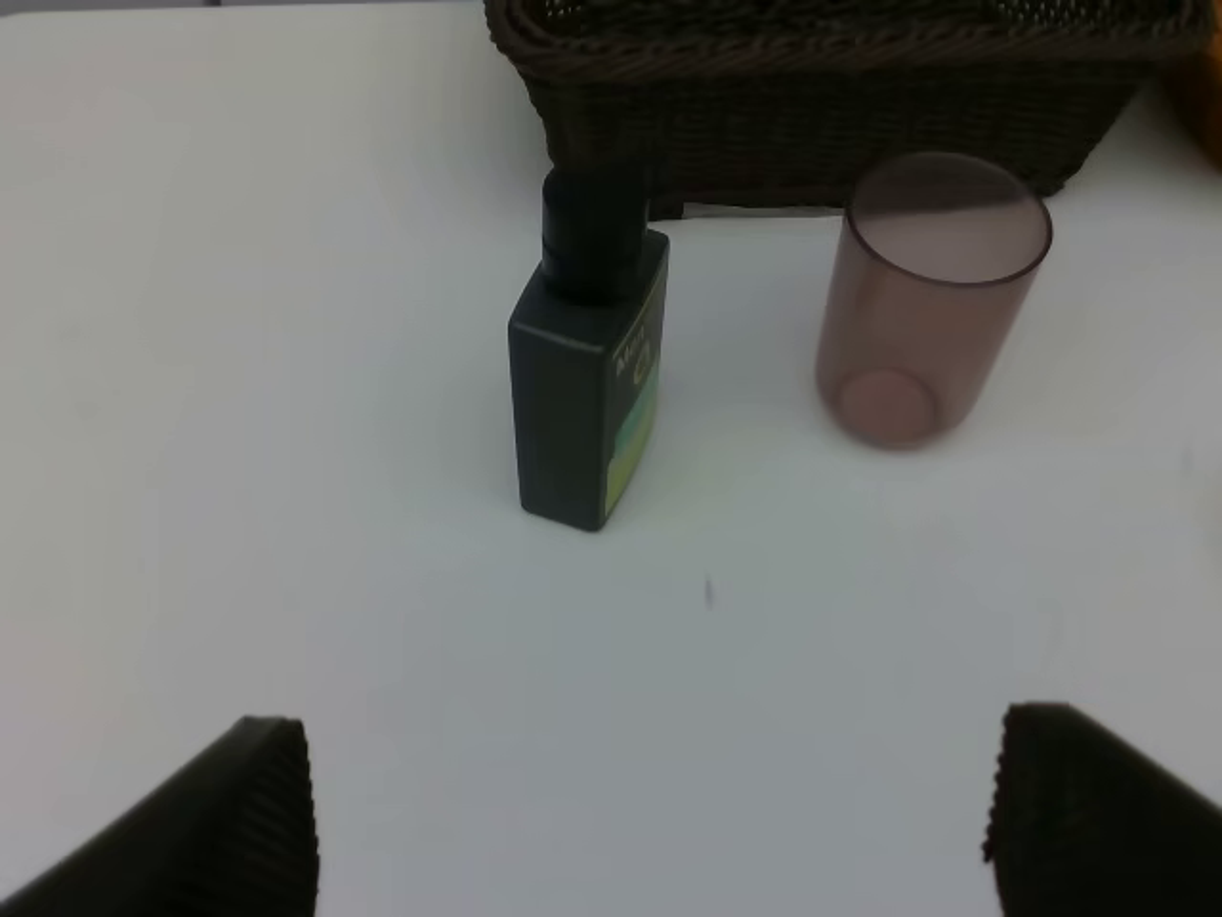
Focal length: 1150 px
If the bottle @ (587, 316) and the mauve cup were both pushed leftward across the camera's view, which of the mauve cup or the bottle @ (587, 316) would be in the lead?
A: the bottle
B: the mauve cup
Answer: A
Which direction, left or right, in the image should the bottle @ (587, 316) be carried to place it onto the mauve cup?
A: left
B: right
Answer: B
